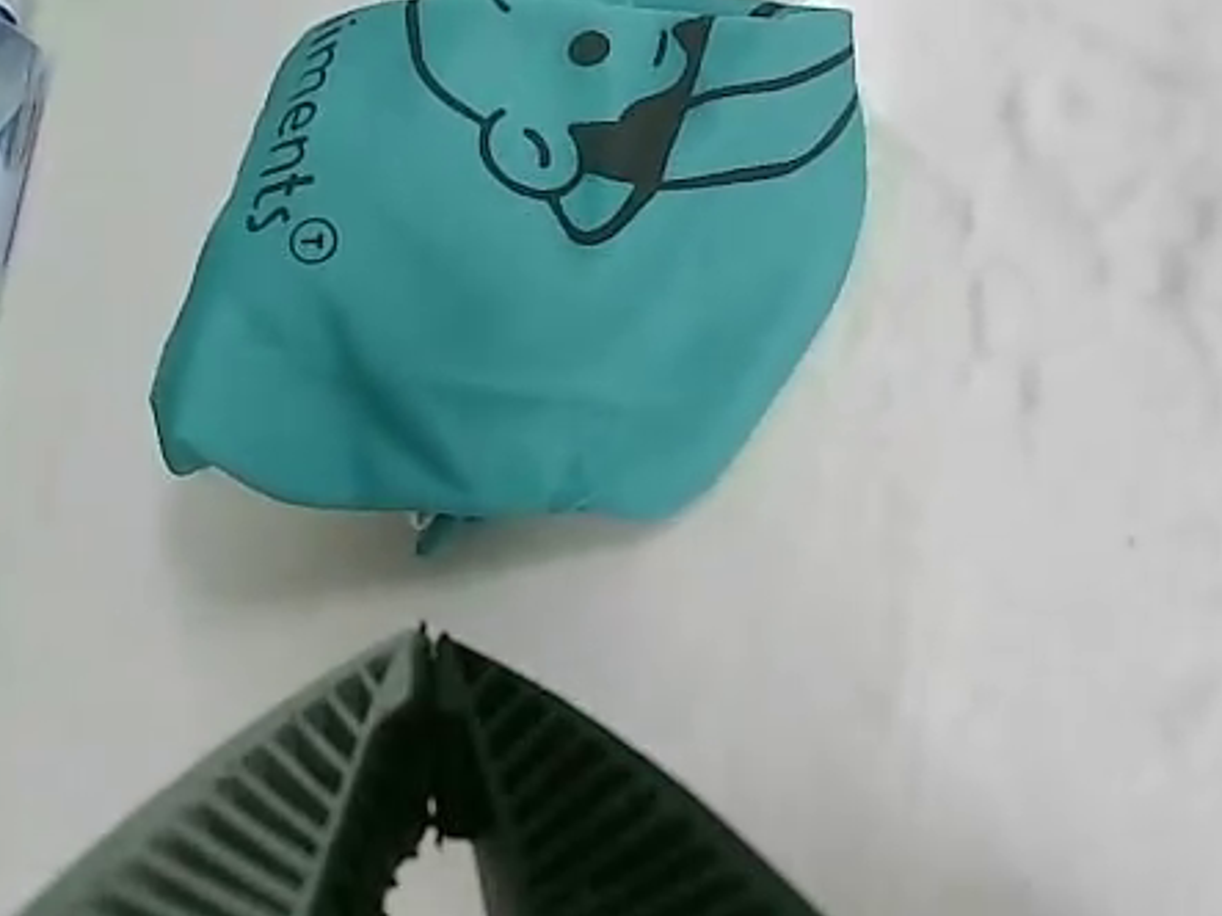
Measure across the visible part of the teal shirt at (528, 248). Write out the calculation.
Physical size ≈ 15.4 cm
Endpoints: (248, 149), (807, 348)
Apparent size = √((807 − 248)² + (348 − 149)²) = 593 px
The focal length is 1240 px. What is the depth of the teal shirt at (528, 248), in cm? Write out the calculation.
Depth = focal length × physical size ÷ apparent size = 1240 × 15.4 ÷ 593 = 32.2 cm
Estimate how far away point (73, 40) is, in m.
0.497
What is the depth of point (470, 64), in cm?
31.0
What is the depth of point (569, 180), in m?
0.298
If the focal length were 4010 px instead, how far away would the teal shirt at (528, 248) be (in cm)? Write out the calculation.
Depth = focal length × physical size ÷ apparent size = 4010 × 15.4 ÷ 593 = 104.1 cm
